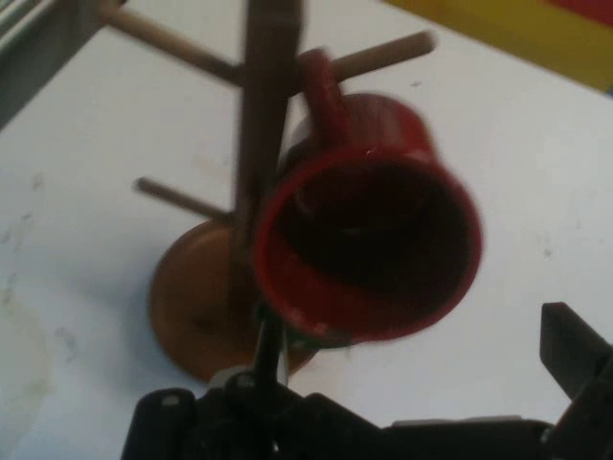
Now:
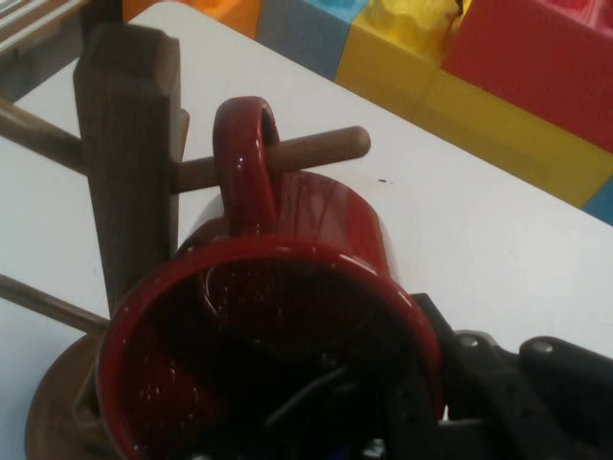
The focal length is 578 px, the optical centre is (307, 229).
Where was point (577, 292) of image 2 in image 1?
[598, 169]
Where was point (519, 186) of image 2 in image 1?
[544, 76]
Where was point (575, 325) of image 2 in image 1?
[596, 197]
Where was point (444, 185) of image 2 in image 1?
[474, 81]
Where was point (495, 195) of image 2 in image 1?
[522, 87]
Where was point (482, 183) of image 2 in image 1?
[509, 76]
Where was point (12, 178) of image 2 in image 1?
[95, 108]
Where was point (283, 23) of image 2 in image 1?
out of view
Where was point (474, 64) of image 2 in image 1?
out of view
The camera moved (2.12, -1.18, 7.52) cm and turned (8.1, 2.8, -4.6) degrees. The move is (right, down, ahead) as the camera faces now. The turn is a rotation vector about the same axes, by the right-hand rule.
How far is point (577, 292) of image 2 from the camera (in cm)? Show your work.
In image 1: (598, 169)
Lens distortion: small
Corrected for the turn = (598, 169) rotated by (-8.1, -2.8, 4.6) degrees = (563, 273)
Shift in y = 273 - 292 = -19 px
Pixels from centre = 273 - 229 = 44 px
Depth = (focal length * move down - pixels from centre * move ahead) / shift = (578 * (-1.18) - 44 * 7.52) / (-19) = (-682.04 - 330.88) / (-19) = -1012.92 / (-19) = 53.3 cm
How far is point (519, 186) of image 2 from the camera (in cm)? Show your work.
In image 1: (544, 76)
Lens distortion: small
Corrected for the turn = (544, 76) rotated by (-8.1, -2.8, 4.6) degrees = (514, 180)
Shift in y = 180 - 186 = -6 px, too small to triangulate
Depth: about 61.1 cm
